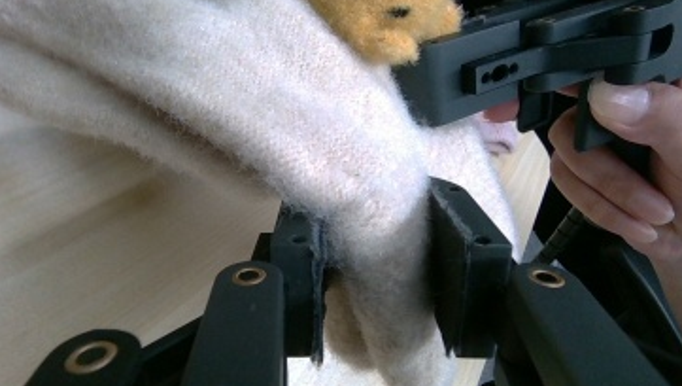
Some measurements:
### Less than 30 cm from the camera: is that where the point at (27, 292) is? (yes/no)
yes

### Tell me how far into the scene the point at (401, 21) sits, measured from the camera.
0.089 m

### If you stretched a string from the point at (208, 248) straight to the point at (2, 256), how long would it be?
0.066 m

